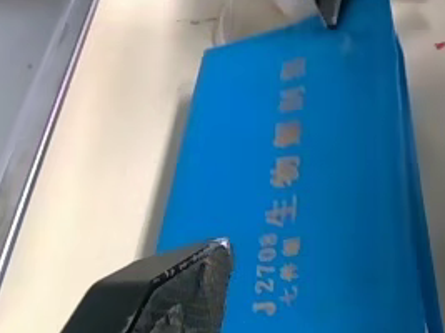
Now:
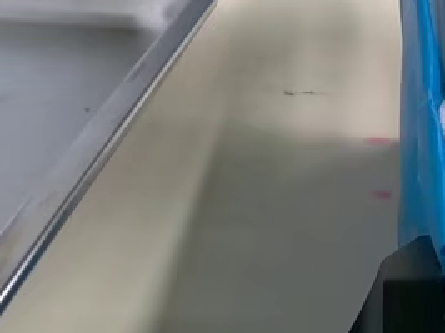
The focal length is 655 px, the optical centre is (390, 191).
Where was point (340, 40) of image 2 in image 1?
out of view
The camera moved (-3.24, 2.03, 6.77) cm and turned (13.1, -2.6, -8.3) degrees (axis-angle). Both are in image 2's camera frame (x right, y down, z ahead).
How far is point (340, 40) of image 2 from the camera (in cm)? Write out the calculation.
In image 1: out of view, so can't triangulate
Depth by eye ≈ 32.7 cm
